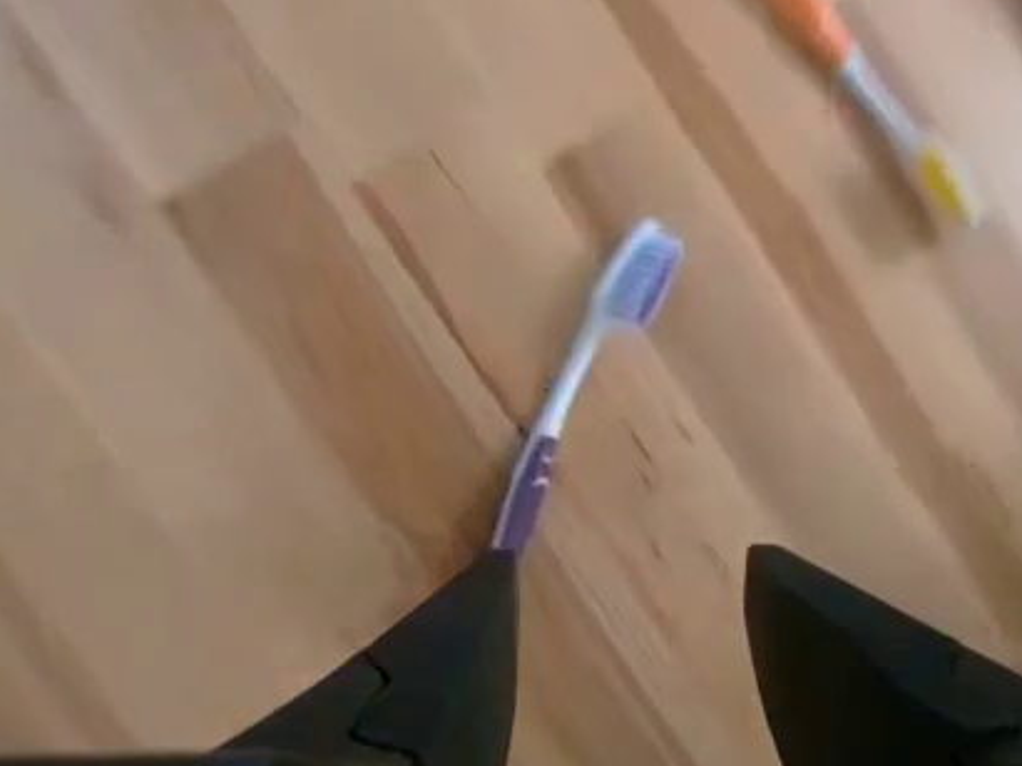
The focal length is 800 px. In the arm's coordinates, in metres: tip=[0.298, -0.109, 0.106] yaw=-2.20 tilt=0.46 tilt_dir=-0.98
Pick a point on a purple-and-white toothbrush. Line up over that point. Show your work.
Purple-and-white toothbrush: pixel (530, 468)
Where the gripper would land: (539, 532)
Error right in the image ≈ -0.003 m
Error up in the image ≈ 0.016 m
Image right, in the arm's axes = (cos(yaw), sin(yaw)) = (cos(-2.20), sin(-2.20)) = (-0.589, -0.808)
Image up, in the arm's axes = (-sin(yaw), cos(yaw)) = (0.808, -0.589)
Move = error right · image right + error up · image up = -0.003 · (-0.589, -0.808) + 0.016 · (0.808, -0.589) = (0.015, -0.007) m
New position = tip + move = (0.298, -0.109) + (0.015, -0.007) = (0.313, -0.116) m
Distance to move = √(0.015² + (-0.007)²) = 0.017 m
Lined up before moving (within 0.02 m)? 0.017 < 0.02, so yes
